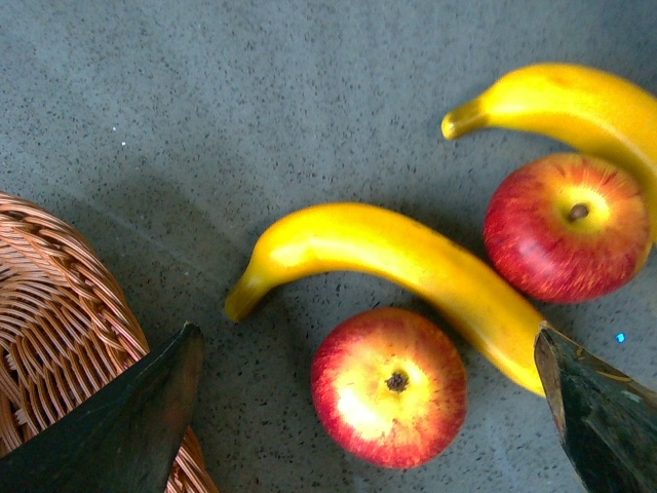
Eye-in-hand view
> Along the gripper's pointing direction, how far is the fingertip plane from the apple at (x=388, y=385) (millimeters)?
Approximately 42 millimeters.
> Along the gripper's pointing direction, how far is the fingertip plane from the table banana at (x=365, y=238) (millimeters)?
Approximately 116 millimeters.
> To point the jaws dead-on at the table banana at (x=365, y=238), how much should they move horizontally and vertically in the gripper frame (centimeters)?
Right by 1.2 centimeters, down by 3.4 centimeters.
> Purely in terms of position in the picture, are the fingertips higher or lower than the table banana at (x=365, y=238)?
Lower.
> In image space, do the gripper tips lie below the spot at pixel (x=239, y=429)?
No.
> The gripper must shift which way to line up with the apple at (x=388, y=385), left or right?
Right.
